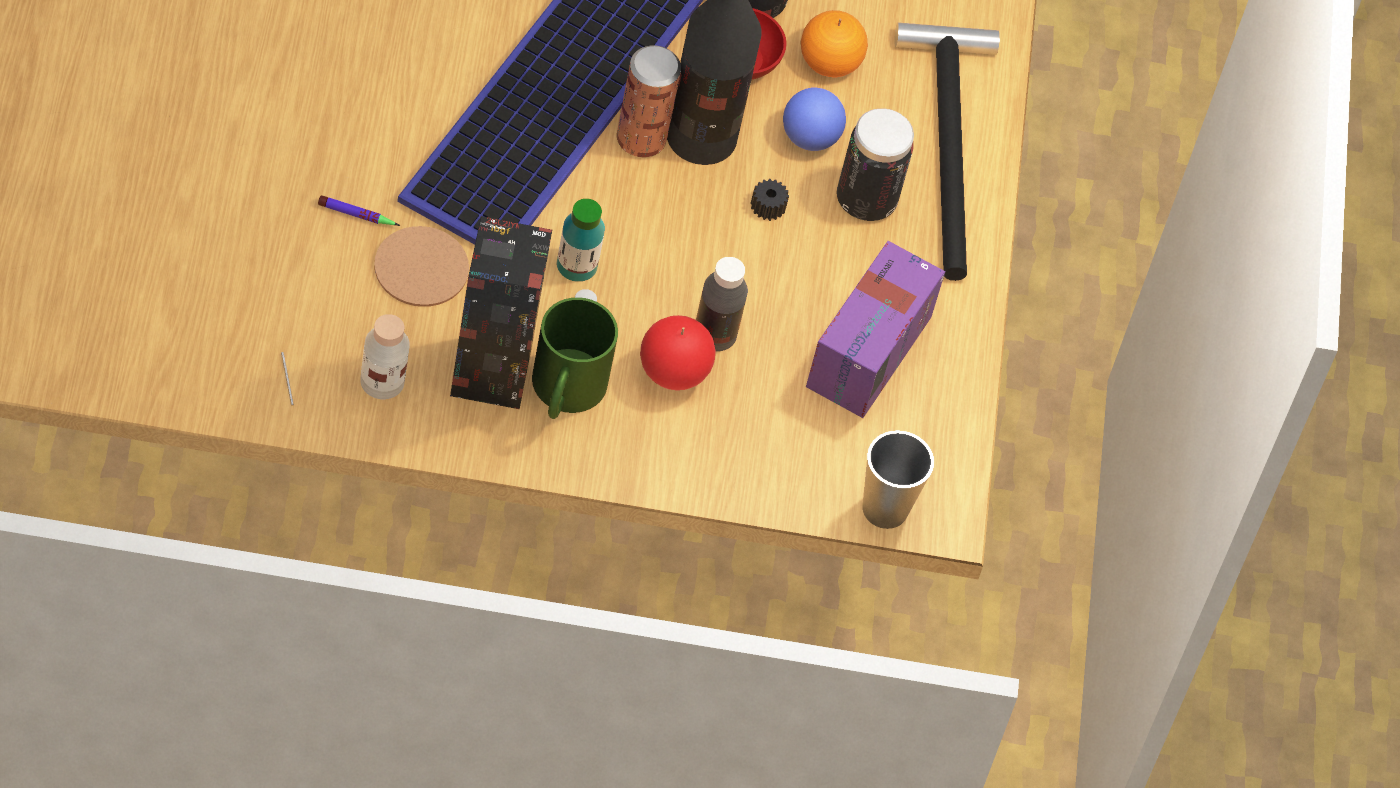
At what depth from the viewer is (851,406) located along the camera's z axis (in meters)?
4.743

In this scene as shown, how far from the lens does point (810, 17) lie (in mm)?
5020

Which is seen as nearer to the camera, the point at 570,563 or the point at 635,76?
the point at 635,76

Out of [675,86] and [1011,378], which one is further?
[1011,378]

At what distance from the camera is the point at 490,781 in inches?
179.02

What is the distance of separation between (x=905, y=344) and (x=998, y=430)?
89.2 cm

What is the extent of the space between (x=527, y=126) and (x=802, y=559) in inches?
33.02

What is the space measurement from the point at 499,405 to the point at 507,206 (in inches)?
9.26

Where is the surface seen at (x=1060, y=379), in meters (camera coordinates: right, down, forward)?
(0.441, -0.018, 5.684)

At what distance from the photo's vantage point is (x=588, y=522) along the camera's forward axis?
5488 millimetres

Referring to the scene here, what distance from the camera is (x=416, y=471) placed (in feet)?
15.251

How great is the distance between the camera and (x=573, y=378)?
4654mm

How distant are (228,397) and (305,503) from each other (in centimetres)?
79.6

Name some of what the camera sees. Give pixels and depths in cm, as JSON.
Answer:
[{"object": "gear", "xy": [769, 199], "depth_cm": 485.4}, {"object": "cup", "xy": [895, 477], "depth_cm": 468.4}]

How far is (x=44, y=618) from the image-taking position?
4.381 m

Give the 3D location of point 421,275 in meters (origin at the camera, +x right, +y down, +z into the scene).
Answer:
(-0.286, -0.122, 4.770)

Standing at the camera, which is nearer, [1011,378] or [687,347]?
[687,347]

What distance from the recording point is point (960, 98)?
16.285 ft
